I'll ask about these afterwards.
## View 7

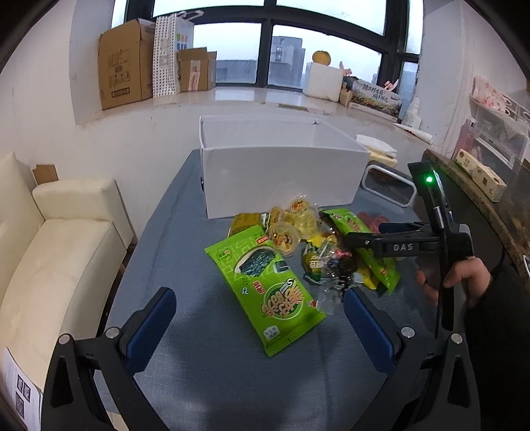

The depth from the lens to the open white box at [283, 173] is twenty-nine centimetres.
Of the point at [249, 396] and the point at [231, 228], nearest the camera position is the point at [249, 396].
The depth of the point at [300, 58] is eighty centimetres.
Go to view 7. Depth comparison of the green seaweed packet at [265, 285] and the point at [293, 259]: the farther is the point at [293, 259].
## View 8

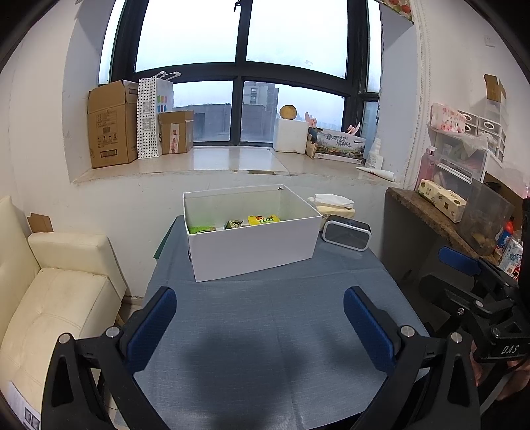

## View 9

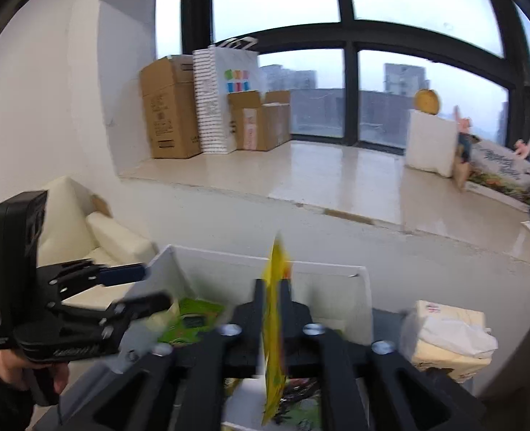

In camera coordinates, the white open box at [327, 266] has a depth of twenty-six centimetres.
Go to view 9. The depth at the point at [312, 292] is twenty-nine centimetres.
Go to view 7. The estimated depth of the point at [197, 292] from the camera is twenty-three centimetres.
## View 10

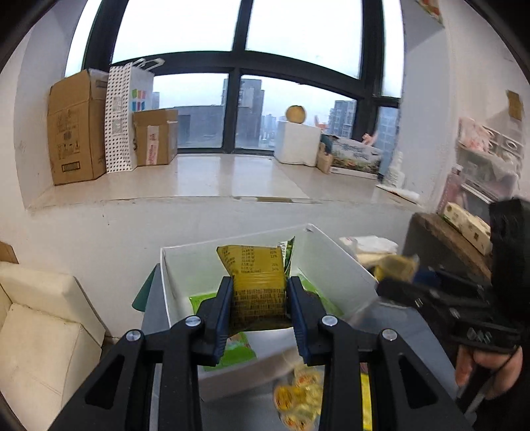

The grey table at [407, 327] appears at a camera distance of thirty-one centimetres.
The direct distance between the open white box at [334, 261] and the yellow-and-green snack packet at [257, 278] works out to twenty-eight centimetres.
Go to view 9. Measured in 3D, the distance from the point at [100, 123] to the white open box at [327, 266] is eighty-nine centimetres.
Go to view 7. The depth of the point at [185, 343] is eighteen centimetres.
